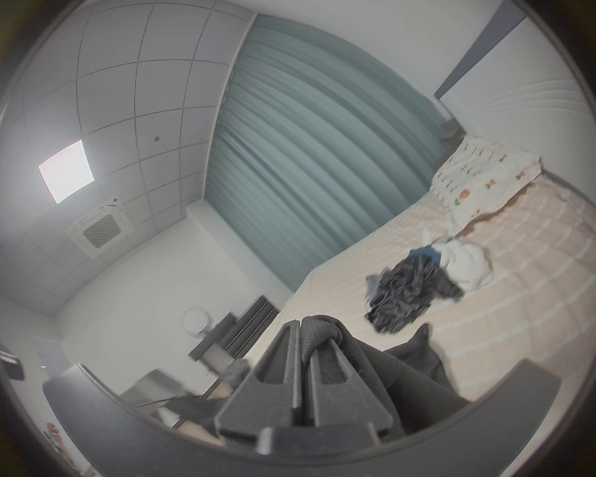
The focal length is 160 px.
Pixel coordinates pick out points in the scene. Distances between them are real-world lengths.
distance from the spot at pixel x=332, y=287 to the spot at pixel x=264, y=277 is roughly 2.258 meters
distance from the spot at pixel x=196, y=143 to the spot at pixel x=157, y=277 is roughly 2.508 meters
distance from the spot at pixel x=359, y=290 to the spot at pixel x=356, y=258 is roughly 0.423 meters
From the viewpoint of this photo, the spot at pixel x=264, y=277 is 3.135 meters away.
Between the spot at pixel x=157, y=277 and the spot at pixel x=196, y=143, the nearer to the camera turns out to be the spot at pixel x=196, y=143.
The spot at pixel x=429, y=253 sits 0.414 meters from the camera.
The range from the camera to the spot at pixel x=356, y=258 is 1.188 meters.
